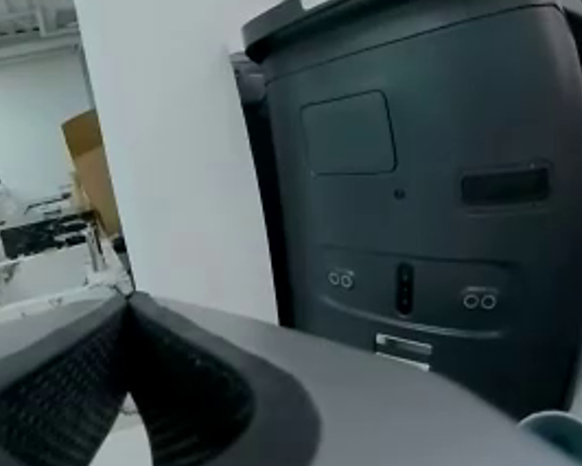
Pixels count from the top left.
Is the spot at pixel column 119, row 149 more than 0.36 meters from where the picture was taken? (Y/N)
Y

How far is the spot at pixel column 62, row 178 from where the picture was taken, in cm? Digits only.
291.8

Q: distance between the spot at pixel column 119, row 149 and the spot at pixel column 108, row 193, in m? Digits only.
1.039

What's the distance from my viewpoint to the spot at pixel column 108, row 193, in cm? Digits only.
143.3

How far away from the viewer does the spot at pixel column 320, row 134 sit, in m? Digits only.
0.569

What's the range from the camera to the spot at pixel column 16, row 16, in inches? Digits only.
77.6

